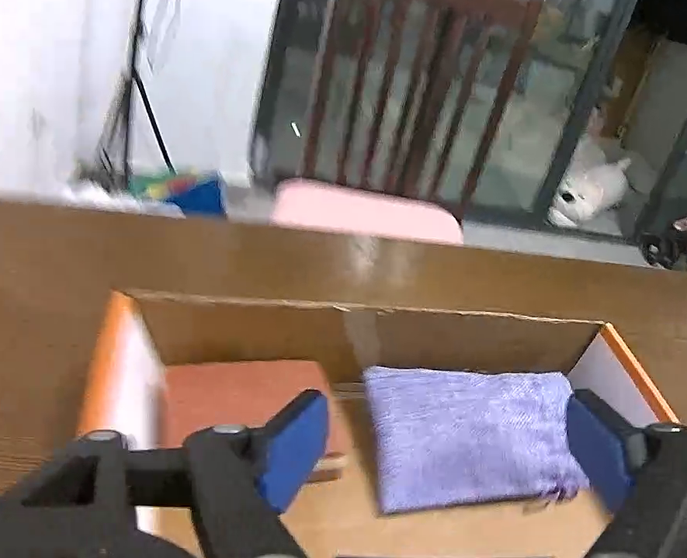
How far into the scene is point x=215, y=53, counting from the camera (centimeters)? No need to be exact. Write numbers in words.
one hundred sixty-five centimetres
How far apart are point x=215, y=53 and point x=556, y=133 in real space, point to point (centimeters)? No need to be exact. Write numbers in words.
one hundred twenty-nine centimetres
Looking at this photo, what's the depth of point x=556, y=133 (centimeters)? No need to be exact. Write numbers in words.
two hundred seven centimetres
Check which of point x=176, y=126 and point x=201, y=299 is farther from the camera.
point x=176, y=126
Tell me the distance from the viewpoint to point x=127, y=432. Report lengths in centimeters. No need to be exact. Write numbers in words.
twenty-seven centimetres
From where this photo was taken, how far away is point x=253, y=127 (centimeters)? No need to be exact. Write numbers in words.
one hundred eighty-four centimetres
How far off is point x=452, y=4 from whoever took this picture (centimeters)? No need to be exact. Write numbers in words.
ninety-nine centimetres
